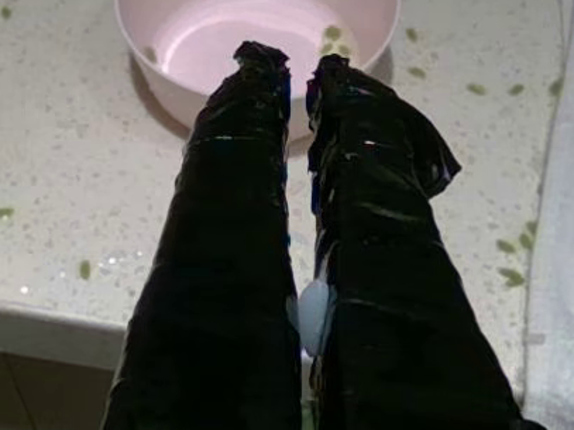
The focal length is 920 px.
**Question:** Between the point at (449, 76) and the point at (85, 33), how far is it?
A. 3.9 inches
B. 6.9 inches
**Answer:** B.

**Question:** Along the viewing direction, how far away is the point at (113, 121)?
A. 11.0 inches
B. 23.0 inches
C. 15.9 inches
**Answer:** C.

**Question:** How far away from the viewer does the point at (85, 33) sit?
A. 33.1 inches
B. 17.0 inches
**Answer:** B.

